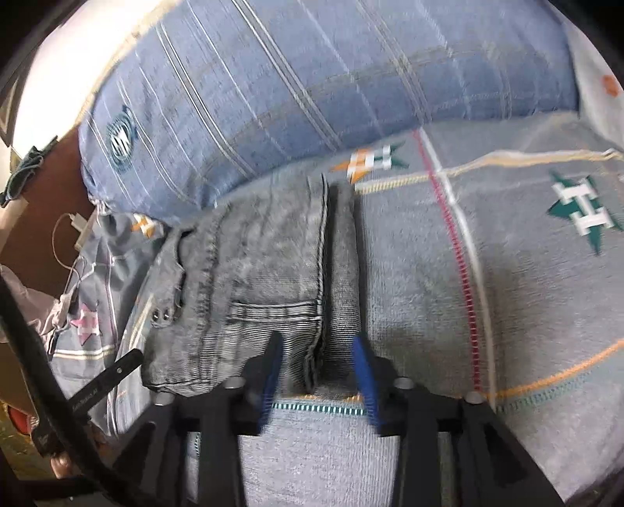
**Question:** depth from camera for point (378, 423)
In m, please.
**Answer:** 0.065 m

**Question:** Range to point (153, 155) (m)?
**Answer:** 0.367 m

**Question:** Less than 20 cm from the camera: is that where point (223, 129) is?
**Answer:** Nope

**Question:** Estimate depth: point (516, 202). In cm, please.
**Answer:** 15.6 cm

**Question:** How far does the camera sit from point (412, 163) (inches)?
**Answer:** 9.2 in

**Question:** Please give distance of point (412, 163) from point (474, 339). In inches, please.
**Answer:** 7.6 in

